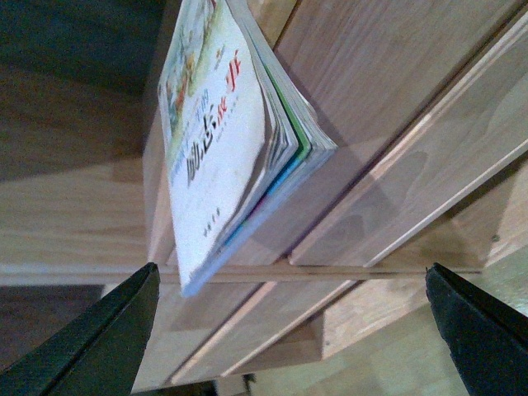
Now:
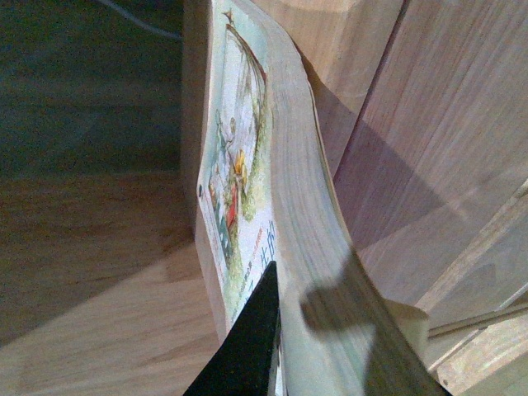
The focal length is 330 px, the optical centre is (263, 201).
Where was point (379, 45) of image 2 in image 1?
[288, 7]
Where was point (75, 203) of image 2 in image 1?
[37, 96]
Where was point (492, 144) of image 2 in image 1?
[359, 104]
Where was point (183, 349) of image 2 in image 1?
[115, 230]
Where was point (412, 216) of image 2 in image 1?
hidden
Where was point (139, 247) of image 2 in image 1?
[92, 148]
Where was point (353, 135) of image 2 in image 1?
hidden
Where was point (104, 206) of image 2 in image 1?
[65, 106]
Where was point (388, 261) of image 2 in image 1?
hidden
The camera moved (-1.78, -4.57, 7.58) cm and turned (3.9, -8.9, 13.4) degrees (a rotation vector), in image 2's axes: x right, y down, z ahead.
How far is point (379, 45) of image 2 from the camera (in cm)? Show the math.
Match in image 1: (288, 7)
Lens distortion: small
With the camera's turn undone = (288, 7) rotated by (-3.9, 8.9, -13.4) degrees = (296, 27)
Parallax in x = 296 - 379 = -83 px
Pixels from centre = 296 - 263 = 33 px
Depth = (focal length * move right - pixels from centre * move ahead) / parallax = (330 * (-1.78) - 33 * 7.58) / (-83) = (-587.4 - 250.14) / (-83) = -837.54 / (-83) = 10.1 cm
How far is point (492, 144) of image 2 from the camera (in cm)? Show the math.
Match in image 1: (359, 104)
Lens distortion: small
With the camera's turn undone = (359, 104) rotated by (-3.9, 8.9, -13.4) degrees = (391, 97)
Parallax in x = 391 - 492 = -101 px
Pixels from centre = 391 - 263 = 128 px
Depth = (focal length * move right - pixels from centre * move ahead) / parallax = (330 * (-1.78) - 128 * 7.58) / (-101) = (-587.4 - 970.24) / (-101) = -1557.64 / (-101) = 15.4 cm
